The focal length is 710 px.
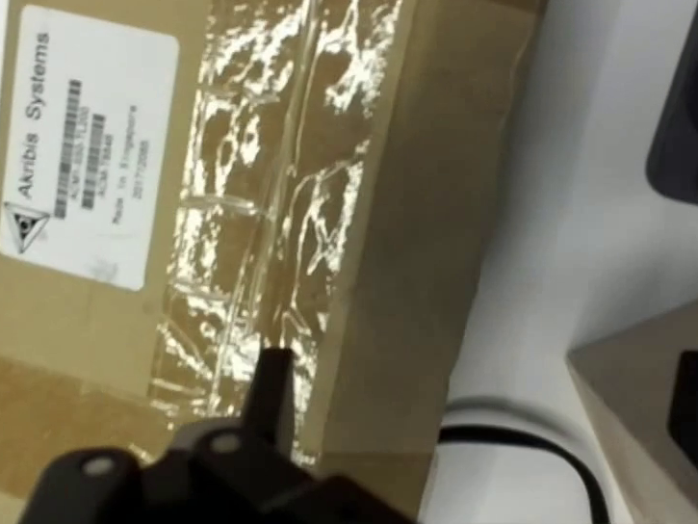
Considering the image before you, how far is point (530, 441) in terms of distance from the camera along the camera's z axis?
0.900 ft

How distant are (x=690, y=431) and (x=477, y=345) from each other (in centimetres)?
12.2

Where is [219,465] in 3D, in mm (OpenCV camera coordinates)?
(-20, 31, 108)

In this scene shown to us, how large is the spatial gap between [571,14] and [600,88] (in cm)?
2.7

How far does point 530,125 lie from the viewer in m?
0.254

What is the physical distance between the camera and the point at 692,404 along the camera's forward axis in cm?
15.0

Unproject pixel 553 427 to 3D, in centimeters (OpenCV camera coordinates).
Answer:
(8.0, 6.5, 27.4)

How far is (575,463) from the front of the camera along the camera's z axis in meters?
0.275

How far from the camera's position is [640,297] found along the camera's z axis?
0.862 ft

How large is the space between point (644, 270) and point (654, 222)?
1.8 centimetres

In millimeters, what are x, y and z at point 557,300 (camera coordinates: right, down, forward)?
(78, 14, 265)

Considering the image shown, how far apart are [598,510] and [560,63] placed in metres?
0.173

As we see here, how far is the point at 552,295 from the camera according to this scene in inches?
10.42

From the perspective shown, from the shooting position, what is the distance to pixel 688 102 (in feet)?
0.817

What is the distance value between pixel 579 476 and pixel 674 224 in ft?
0.341

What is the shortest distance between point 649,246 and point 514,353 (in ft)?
0.208

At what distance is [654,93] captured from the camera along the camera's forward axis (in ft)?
0.820

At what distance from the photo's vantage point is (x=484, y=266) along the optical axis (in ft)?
0.867
